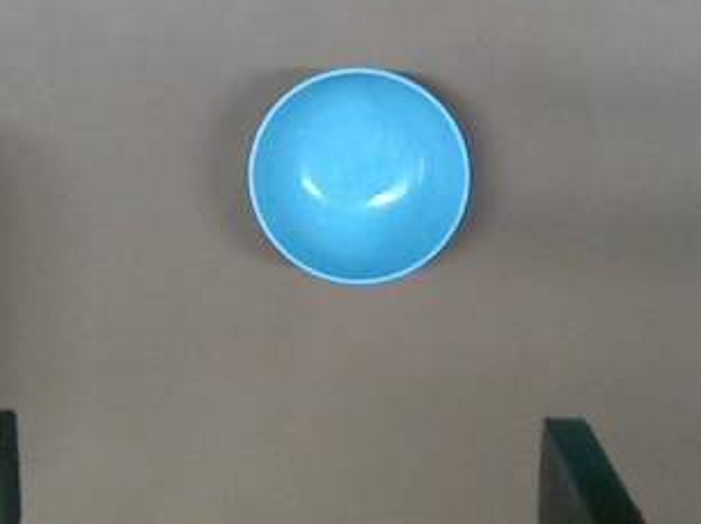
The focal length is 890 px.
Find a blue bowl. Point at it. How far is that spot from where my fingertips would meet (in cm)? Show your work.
Where the fingertips would meet: at (281, 466), depth ≈ 16.4 cm
Blue bowl: at (358, 161), depth ≈ 59.1 cm
Ahead = object depth − fingertip depth = 59.1 − 16.4 = 42.7 cm
Right of the fingertips ≈ 2.4 cm
Down from the fingertips ≈ -4.2 cm
Straight-line distance = √(ahead² + right² + down²) = √(42.7² + 2.4² + (-4.2)²) = 43.0 cm
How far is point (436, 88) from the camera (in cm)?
58.6
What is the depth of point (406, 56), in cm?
58.3
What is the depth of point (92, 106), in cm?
59.6
